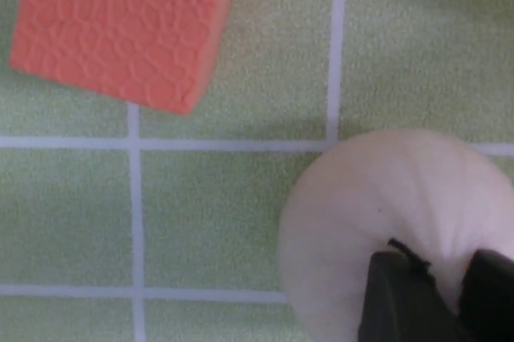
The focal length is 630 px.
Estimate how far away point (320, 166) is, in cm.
13.1
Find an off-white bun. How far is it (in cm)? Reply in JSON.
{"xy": [405, 186], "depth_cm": 11.8}
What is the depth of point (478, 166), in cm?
12.2
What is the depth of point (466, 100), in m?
0.143
